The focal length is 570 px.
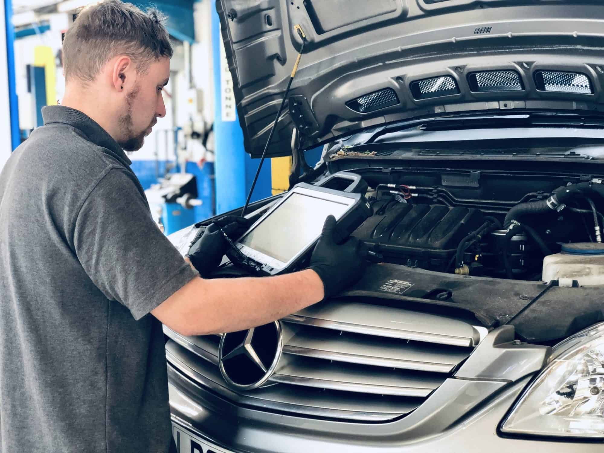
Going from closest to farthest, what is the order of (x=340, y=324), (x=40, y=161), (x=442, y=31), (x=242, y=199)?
(x=40, y=161) < (x=340, y=324) < (x=442, y=31) < (x=242, y=199)

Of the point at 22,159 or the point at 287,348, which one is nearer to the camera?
the point at 22,159

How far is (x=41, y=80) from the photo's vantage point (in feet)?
19.8

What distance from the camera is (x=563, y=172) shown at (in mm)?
1598

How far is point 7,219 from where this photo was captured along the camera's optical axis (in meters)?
1.00

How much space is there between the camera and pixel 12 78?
3.87m

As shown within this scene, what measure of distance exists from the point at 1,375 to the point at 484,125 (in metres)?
1.63

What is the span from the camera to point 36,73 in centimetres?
604

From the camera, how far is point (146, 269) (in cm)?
94

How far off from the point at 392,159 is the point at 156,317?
3.62ft

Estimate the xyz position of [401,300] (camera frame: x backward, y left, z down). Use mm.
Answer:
(-1173, -204, 151)

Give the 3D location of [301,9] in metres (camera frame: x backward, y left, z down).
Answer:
(-2.03, 0.00, -0.77)

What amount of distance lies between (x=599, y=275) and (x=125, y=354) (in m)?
0.97

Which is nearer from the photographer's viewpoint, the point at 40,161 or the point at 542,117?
the point at 40,161

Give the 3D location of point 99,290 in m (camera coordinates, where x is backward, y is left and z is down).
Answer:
(-1.02, 0.36, 0.12)

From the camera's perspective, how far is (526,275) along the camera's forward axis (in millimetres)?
1515

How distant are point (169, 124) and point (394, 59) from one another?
21.6ft

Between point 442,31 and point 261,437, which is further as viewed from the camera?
point 442,31

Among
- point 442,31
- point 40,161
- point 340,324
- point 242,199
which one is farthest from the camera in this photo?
point 242,199

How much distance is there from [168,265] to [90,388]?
0.91 ft

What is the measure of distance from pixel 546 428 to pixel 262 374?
0.55m

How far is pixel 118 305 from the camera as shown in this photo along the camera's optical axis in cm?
104

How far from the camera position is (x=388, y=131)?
7.34ft
